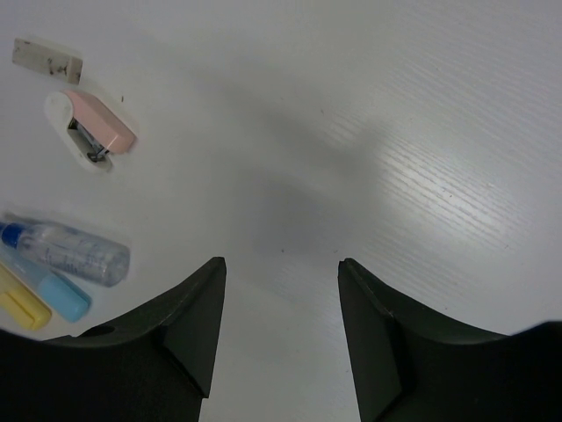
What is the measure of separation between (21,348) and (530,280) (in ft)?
0.919

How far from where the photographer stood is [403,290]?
0.834ft

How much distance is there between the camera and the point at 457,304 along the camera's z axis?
24.8cm

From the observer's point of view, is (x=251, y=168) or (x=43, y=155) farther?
(x=43, y=155)

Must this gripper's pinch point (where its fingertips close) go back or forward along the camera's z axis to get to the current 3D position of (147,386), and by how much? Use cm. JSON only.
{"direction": "back", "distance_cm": 8.5}

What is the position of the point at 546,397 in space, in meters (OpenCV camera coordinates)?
(0.028, 0.019, 0.036)

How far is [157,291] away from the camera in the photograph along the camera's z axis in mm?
299

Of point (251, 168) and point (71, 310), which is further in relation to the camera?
point (71, 310)

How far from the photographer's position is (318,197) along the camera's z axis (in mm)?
256

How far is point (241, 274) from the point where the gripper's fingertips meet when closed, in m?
0.138

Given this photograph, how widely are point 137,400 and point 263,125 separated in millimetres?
218

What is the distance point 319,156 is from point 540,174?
146 millimetres

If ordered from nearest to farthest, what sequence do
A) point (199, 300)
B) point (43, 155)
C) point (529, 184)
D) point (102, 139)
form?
point (199, 300) → point (529, 184) → point (102, 139) → point (43, 155)

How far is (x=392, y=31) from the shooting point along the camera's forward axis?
0.227 meters

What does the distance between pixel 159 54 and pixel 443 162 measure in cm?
22.4

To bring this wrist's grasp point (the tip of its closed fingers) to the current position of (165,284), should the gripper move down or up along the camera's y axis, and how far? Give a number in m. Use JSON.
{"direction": "down", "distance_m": 0.038}

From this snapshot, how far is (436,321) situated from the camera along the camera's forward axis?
79mm

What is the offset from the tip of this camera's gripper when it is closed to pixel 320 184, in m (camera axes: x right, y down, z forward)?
(0.027, -0.044, 0.105)

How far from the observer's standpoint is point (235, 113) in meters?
0.258

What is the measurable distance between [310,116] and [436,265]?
14.0cm

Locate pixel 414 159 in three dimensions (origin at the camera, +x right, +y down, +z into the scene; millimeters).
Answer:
(87, -38, 238)

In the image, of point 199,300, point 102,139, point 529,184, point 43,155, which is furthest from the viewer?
point 43,155

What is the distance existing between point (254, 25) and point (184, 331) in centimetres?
22.8

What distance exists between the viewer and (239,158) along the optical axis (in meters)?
0.263

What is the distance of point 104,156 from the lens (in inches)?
10.83

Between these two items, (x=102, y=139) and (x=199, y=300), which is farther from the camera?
(x=102, y=139)

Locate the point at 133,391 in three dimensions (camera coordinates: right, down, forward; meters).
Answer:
(-0.026, 0.030, 0.059)
